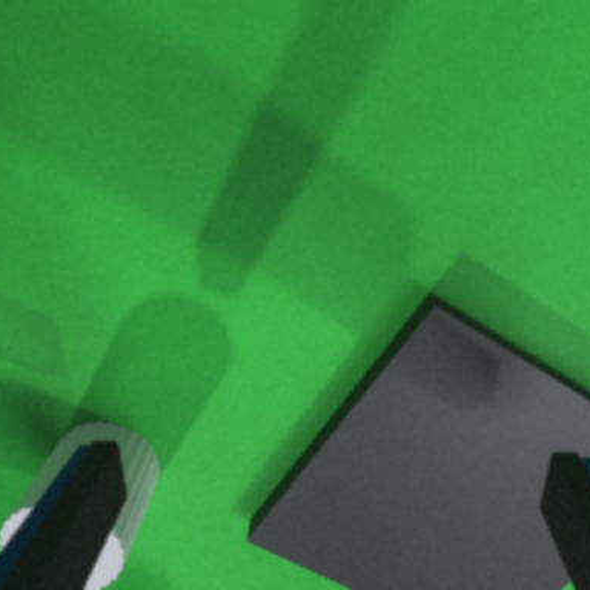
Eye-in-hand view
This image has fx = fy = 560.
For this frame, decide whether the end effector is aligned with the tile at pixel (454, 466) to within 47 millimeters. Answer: Yes.
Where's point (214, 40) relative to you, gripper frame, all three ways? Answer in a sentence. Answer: 21 millimeters to the left, 74 millimeters up and 25 millimeters forward to get there.
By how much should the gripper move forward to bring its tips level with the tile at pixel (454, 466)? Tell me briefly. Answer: 19 millimeters.
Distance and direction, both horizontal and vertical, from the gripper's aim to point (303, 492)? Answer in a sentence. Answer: Go 7 millimeters to the left and 22 millimeters down.
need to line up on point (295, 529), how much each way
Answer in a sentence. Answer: The move is 9 millimeters to the left and 33 millimeters down.
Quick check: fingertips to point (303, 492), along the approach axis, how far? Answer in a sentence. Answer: That'd be 18 millimeters.
